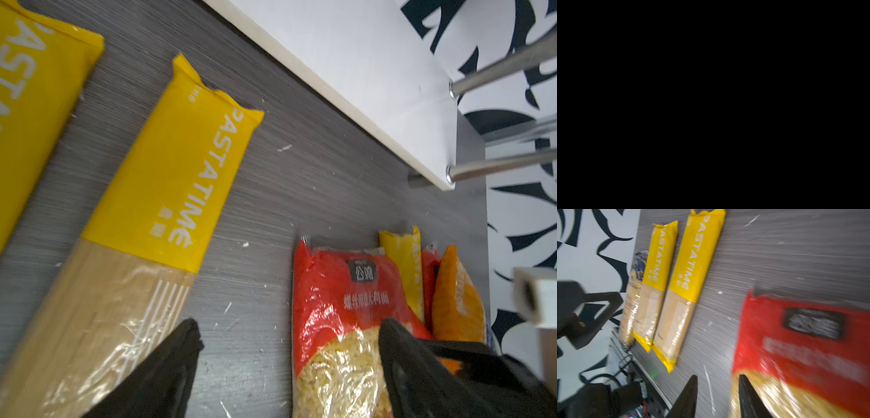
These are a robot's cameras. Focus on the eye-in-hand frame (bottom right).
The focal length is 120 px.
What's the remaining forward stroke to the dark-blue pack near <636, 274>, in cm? 29.3 centimeters
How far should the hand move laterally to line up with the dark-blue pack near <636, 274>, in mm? left 240 millimeters
